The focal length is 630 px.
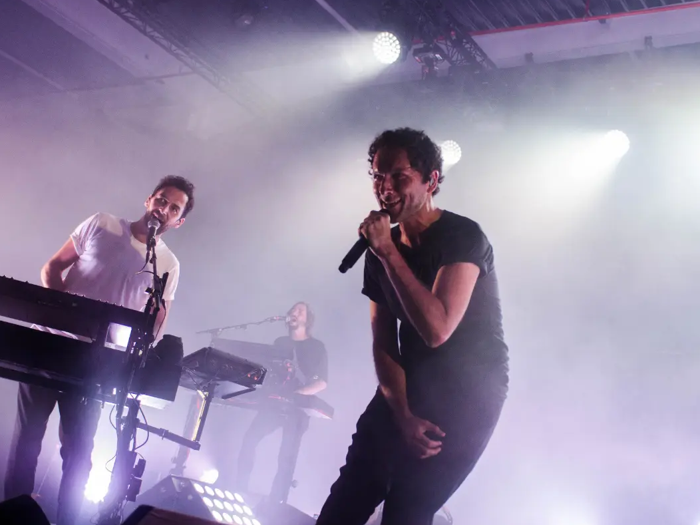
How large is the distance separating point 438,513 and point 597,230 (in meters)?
4.21

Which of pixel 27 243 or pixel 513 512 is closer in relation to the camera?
pixel 513 512

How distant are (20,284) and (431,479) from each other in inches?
71.1

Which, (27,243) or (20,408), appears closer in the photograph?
(20,408)

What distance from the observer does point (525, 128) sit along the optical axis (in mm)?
8688

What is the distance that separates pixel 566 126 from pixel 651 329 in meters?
2.89

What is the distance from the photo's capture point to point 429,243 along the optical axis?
194cm

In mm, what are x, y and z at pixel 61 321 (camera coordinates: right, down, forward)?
(-1212, 249, 2688)

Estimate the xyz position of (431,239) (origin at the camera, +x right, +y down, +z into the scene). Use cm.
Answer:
(25, -7, 195)

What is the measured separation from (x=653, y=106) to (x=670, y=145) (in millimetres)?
707

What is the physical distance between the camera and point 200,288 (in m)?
10.7

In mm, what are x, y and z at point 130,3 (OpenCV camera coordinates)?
(-2498, -2951, 7267)

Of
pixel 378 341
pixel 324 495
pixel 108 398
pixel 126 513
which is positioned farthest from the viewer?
pixel 324 495

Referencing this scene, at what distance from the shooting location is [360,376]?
9734mm

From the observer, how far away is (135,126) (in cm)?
1074

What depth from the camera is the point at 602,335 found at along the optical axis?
8.03 metres

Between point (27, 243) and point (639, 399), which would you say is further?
point (27, 243)

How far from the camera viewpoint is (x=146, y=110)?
10805 mm

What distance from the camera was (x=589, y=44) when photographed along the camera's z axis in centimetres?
757

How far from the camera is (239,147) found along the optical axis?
35.3 ft

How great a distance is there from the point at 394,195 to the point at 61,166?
9.75 metres

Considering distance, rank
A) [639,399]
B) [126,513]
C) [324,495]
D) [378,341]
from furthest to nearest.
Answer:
[324,495] > [639,399] > [126,513] > [378,341]

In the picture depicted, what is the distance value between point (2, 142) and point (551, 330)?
877 cm
